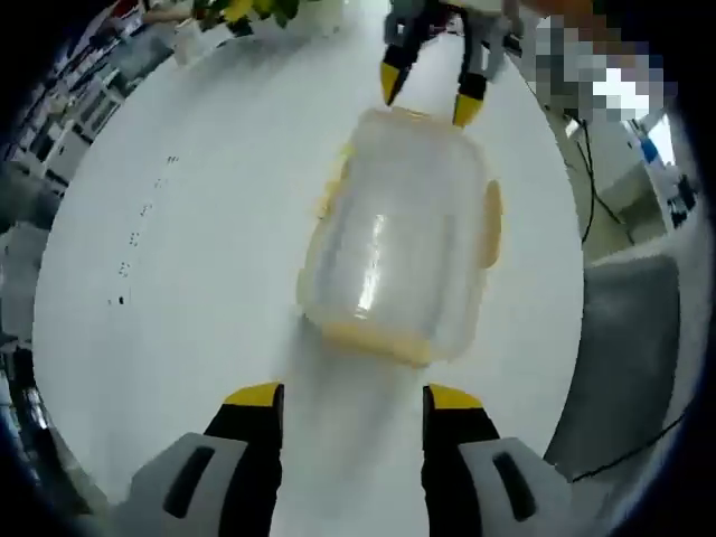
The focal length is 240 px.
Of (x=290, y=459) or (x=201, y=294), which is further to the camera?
(x=201, y=294)

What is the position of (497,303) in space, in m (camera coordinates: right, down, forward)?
(0.143, 0.027, 0.206)

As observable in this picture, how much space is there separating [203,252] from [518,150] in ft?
1.43

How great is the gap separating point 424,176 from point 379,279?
125mm

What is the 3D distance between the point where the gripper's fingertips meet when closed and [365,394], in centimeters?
7.7

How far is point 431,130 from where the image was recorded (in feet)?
0.82

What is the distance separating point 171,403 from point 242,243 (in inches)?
7.38

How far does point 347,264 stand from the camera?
0.20m

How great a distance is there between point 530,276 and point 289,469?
1.053ft

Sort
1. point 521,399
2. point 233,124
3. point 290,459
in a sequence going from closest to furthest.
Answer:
point 290,459 < point 521,399 < point 233,124

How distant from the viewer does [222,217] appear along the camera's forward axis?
8.26 inches

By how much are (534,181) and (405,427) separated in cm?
35.0

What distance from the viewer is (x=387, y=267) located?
0.21 metres

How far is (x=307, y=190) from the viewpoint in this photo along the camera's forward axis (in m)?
0.22

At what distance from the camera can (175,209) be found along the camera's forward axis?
210mm

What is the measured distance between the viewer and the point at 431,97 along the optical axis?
0.875ft

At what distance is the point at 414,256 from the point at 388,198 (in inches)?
2.48

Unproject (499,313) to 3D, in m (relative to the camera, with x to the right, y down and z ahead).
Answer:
(0.145, 0.038, 0.204)

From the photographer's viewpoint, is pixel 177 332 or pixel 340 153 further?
pixel 340 153

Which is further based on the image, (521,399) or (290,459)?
(521,399)

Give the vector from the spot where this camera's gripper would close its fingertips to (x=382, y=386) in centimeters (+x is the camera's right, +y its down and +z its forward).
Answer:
(2.5, 4.3, 6.1)

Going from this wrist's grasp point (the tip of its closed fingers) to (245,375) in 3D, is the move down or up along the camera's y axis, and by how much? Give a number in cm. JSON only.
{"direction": "down", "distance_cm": 3.6}

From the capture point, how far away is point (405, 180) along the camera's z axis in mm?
228

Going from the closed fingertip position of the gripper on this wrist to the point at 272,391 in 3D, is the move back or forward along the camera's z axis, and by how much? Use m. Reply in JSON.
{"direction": "back", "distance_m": 0.031}

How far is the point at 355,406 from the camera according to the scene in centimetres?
17.9

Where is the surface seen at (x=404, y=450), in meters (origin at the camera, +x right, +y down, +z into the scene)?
(0.045, 0.160, 0.171)

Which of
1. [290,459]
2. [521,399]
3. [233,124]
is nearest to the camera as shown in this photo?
[290,459]
